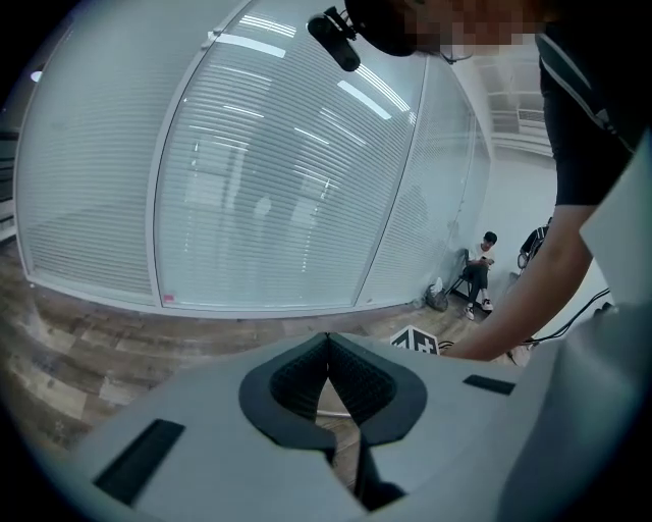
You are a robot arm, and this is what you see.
checking depth order, the point at column 344, row 187 or the point at column 372, row 323 nearer the camera?
the point at column 344, row 187
checking depth order, the point at column 325, row 239 or the point at column 233, row 226 nearer the camera?
the point at column 233, row 226
Tell me how far into the scene the point at column 311, row 240 sits, measured from the camera. No need to be exact.
62 centimetres
Work out how far the point at column 326, row 199 is from the camera's viewpoint. No need to be exact.
59 centimetres
how far is it the point at column 233, row 226 to the point at column 325, row 239
No need to be exact.
36 centimetres
